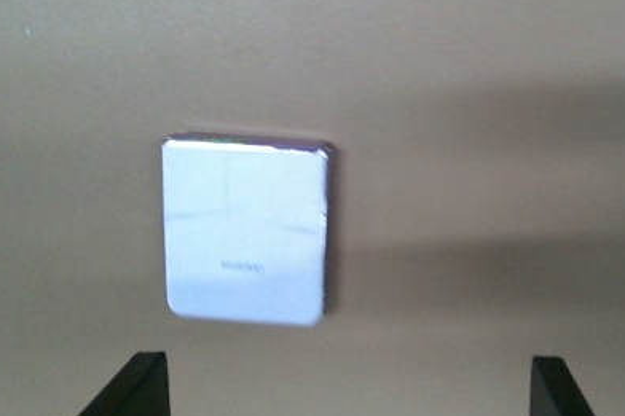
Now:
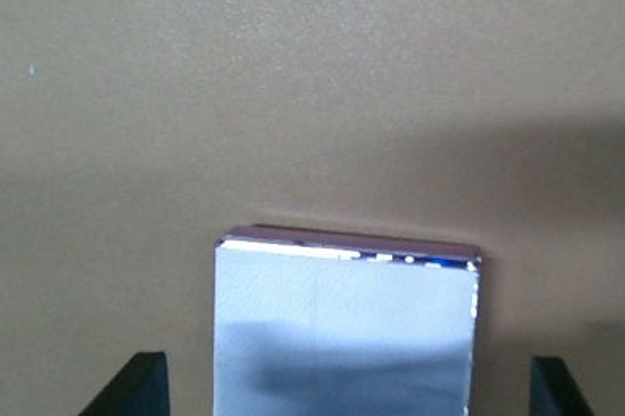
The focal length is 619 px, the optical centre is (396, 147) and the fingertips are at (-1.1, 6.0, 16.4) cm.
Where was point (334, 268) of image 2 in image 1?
[238, 157]
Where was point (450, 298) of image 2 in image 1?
[307, 171]
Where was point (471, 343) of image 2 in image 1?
[323, 199]
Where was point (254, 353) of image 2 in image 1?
[190, 211]
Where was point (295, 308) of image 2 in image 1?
[214, 183]
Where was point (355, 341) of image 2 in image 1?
[252, 202]
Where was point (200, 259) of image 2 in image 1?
[151, 156]
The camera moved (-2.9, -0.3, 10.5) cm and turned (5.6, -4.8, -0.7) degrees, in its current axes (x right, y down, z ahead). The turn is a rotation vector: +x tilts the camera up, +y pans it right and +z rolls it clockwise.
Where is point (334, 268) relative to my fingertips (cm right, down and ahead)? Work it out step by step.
Match in image 1: (238, 157)
Lens distortion: small
Corrected for the turn = (238, 157) rotated by (-5.6, 4.8, 0.7) degrees = (291, 216)
Parallax in y = 216 - 268 = -52 px
Pixels from centre = 216 - 147 = 69 px
Depth = (focal length × move down - pixels from centre × move ahead) / parallax = (619 × (-0.3) - 69 × 10.5) / (-52) = (-185.7 - 724.5) / (-52) = -910.2 / (-52) = 17.5 cm
Right of the camera = (x - centre x) × depth / focal length = (334 - 396) × 17.5 / 619 = -1.8 cm
Down from the camera = (y - centre y) × depth / focal length = (268 - 147) × 17.5 / 619 = 3.4 cm
From the fingertips = (right, down, depth) - fingertips = (-1.8, 3.4, 17.5) - (-1.1, 6.0, 16.4) = (-0.7, -2.6, 1.1) cm
Between the fingers? no
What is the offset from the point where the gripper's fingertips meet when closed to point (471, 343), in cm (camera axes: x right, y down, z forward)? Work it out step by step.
Match in image 1: (323, 199)
Lens distortion: small
Corrected for the turn = (323, 199) rotated by (-5.6, 4.8, 0.7) degrees = (374, 260)
Parallax in x = 374 - 471 = -97 px
Pixels from centre = 374 - 396 = -22 px
Depth = (focal length × move right - pixels from centre × move ahead) / parallax = (619 × (-2.9) - (-22) × 10.5) / (-97) = (-1795.1 - (-231)) / (-97) = -1564.1 / (-97) = 16.1 cm
Right of the camera = (x - centre x) × depth / focal length = (471 - 396) × 16.1 / 619 = 2.0 cm
Down from the camera = (y - centre y) × depth / focal length = (343 - 147) × 16.1 / 619 = 5.1 cm
From the fingertips = (right, down, depth) - fingertips = (2.0, 5.1, 16.1) - (-1.1, 6.0, 16.4) = (3.1, -0.9, -0.3) cm
Between the fingers? maybe
